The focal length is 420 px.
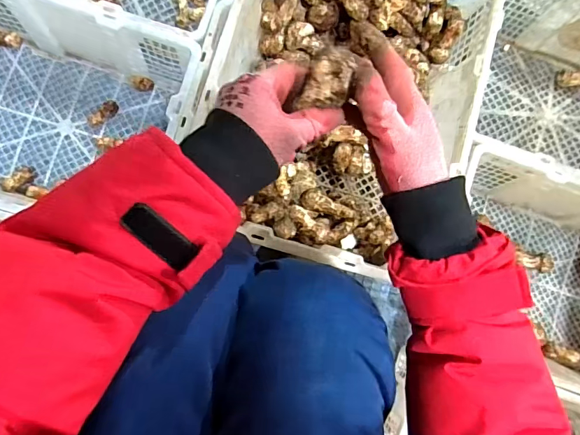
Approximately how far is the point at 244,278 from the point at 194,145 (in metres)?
0.125

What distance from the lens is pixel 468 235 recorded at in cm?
33.1

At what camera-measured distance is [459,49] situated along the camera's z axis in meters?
0.647

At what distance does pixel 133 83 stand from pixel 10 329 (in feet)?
2.191

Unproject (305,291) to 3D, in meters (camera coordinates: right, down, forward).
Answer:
(0.012, 0.059, 0.332)

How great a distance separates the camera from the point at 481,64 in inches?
22.02

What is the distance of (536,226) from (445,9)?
1.616 ft

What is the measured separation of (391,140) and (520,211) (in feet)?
2.279

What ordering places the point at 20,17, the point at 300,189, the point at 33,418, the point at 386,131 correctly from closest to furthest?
the point at 33,418, the point at 386,131, the point at 300,189, the point at 20,17

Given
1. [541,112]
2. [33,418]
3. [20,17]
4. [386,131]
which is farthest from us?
[541,112]

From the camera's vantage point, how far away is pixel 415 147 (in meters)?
0.319

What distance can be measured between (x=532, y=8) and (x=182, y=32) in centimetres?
67.0

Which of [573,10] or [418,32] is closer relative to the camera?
[418,32]

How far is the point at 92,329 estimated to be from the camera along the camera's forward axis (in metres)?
0.249

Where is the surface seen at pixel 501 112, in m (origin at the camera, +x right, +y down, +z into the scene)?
(0.446, -0.222, 0.883)

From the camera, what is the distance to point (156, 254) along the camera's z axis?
264mm

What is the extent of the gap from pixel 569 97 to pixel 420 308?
798 mm

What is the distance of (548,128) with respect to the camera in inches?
34.96

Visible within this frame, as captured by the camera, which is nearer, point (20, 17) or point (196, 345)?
point (196, 345)

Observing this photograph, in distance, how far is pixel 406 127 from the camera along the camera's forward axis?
321mm

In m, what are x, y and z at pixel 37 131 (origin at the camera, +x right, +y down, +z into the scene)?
(-0.475, -0.161, 0.782)

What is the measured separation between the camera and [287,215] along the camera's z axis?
621 mm

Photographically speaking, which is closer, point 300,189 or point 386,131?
point 386,131
